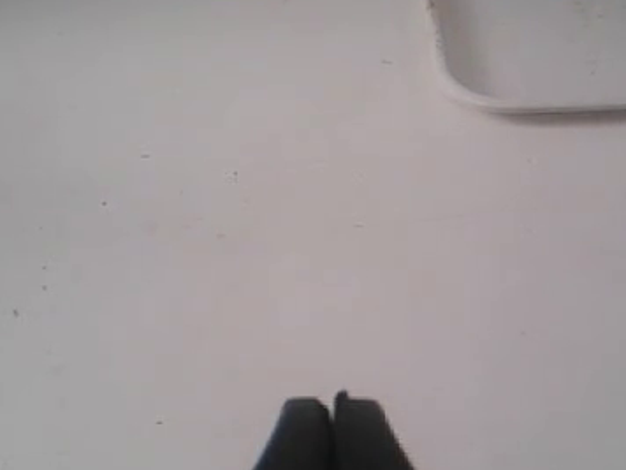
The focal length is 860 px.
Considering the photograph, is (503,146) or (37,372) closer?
(37,372)

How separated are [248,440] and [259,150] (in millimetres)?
145

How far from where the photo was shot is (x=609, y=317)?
0.981 feet

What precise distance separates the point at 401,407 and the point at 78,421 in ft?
0.337

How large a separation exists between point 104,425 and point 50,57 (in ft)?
0.742

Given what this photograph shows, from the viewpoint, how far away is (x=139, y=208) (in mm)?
349

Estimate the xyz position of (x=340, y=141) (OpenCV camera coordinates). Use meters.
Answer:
(0.012, -0.041, 0.376)

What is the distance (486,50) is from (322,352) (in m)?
0.199

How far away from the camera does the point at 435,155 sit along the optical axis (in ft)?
1.205

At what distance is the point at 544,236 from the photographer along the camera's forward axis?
0.329 meters

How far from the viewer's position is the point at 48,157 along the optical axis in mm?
375

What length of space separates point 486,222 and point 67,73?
218 mm

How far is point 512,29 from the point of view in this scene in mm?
432

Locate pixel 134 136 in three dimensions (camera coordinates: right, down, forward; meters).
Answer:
(-0.079, -0.044, 0.383)

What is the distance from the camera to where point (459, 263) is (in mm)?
321

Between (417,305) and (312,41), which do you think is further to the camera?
(312,41)

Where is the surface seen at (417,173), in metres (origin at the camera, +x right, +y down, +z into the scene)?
(0.044, -0.026, 0.359)

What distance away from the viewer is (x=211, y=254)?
32.8 centimetres

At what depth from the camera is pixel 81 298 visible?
314 millimetres

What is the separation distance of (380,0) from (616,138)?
15.5 centimetres

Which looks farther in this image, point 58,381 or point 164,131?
point 164,131
